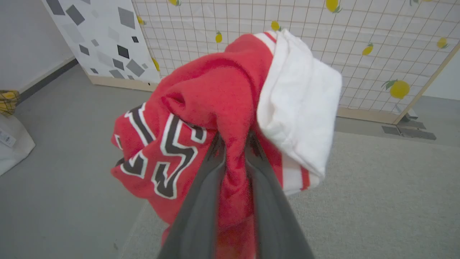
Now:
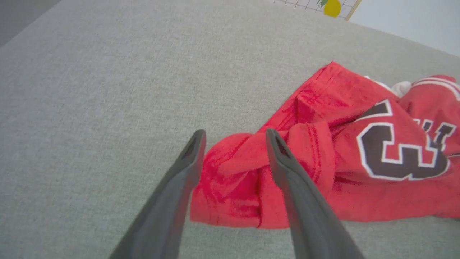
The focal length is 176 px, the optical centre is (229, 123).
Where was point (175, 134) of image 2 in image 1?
out of view
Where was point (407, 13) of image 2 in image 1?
out of view
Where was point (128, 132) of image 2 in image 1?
out of view
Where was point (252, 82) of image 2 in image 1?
out of view
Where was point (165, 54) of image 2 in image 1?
out of view
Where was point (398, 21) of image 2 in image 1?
out of view
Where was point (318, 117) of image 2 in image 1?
out of view
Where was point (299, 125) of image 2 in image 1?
out of view
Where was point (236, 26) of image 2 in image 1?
[351, 212]
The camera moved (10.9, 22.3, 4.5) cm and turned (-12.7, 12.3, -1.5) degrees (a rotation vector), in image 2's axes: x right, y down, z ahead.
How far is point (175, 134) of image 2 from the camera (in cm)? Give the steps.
Same point in image 1: out of view, so can't triangulate
Estimated depth ≈ 16.9 cm
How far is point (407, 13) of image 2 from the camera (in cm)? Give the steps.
Same point in image 1: out of view, so can't triangulate
Estimated depth ≈ 89.6 cm
